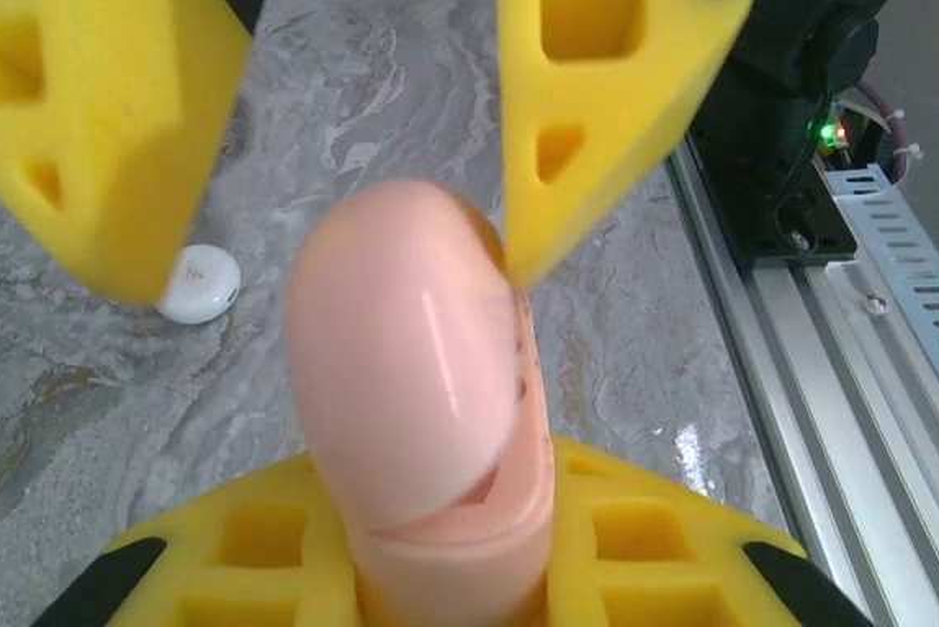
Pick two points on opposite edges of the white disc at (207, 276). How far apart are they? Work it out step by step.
Physical size ≈ 4.6 cm
Edges: (187, 323), (220, 249)
Size in the image = √((220 - 187)² + (323 - 249)²) = 81 px
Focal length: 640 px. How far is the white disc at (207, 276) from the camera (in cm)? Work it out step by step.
Distance from the camera = focal length × physical size / size in the image = 640 × 4.6 / 81 = 36.3 cm
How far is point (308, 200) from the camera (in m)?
0.42
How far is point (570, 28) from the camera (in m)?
0.07
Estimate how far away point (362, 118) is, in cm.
46.9
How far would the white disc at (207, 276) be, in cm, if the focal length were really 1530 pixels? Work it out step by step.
Distance from the camera = focal length × physical size / size in the image = 1530 × 4.6 / 81 = 86.9 cm
